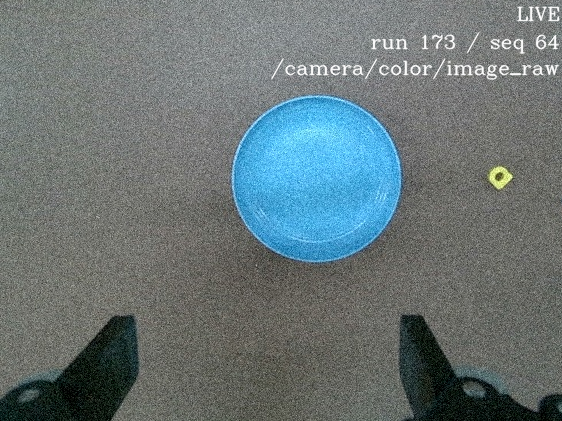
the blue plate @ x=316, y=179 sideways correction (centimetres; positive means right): +3.2
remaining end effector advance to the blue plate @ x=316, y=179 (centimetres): 37.4
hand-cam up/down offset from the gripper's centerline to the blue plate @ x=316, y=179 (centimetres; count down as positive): -0.3
